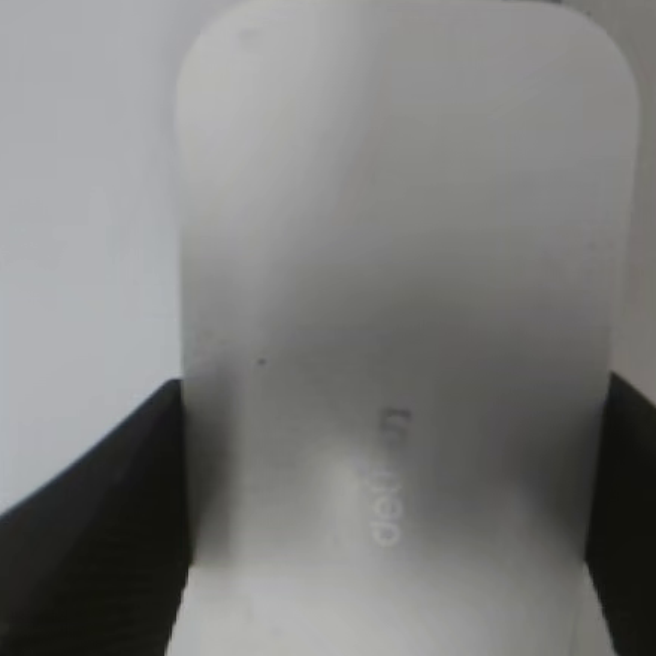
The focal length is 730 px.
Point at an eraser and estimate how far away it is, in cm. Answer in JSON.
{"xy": [401, 269], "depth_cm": 10.8}
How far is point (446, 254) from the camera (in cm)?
10.8
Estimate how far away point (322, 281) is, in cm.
10.9
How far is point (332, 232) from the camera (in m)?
0.108
